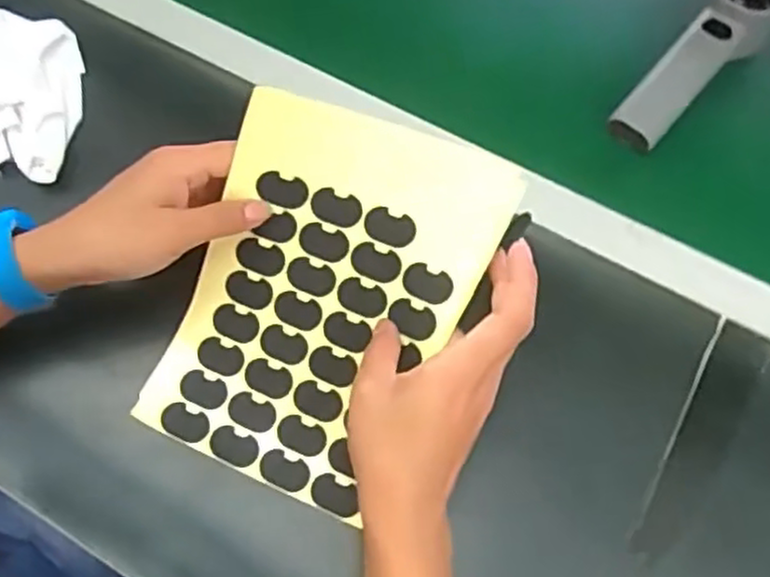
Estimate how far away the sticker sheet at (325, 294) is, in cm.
42.0
